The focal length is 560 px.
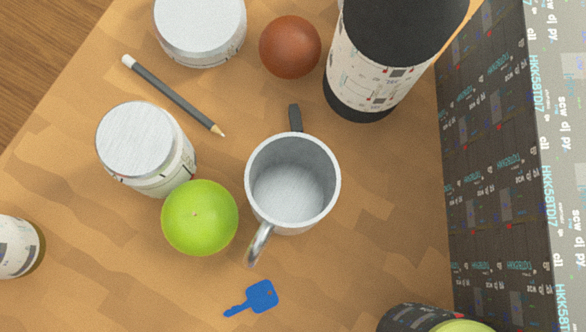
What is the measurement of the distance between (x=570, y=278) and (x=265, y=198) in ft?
0.859

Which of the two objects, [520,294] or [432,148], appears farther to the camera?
[432,148]

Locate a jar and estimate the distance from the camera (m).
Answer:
(144, 148), 0.405 m

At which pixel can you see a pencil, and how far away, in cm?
(171, 94), 51.4 cm

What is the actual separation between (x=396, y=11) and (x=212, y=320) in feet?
1.006

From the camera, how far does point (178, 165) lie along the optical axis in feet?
1.413

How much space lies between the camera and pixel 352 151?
0.519 meters

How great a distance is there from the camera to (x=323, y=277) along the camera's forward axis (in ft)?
1.635

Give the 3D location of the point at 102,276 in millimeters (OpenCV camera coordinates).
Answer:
(-167, 96, 491)

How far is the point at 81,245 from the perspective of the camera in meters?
0.495

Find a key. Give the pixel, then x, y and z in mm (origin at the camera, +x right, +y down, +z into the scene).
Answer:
[256,299], at (-32, 116, 490)

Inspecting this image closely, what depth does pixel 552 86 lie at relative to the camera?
0.341 meters

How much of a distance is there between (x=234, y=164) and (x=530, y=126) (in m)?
0.262

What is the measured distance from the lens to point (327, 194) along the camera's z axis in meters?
0.467

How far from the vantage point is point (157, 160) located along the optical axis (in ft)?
1.324

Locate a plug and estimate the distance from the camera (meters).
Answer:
(295, 118), 0.511 meters

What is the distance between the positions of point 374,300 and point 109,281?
0.234 meters

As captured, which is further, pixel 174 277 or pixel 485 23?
pixel 174 277

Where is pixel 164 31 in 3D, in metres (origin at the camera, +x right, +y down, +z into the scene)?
(-0.113, -0.119, 0.496)

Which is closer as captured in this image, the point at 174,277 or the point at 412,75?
the point at 412,75

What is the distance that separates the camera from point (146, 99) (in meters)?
0.521
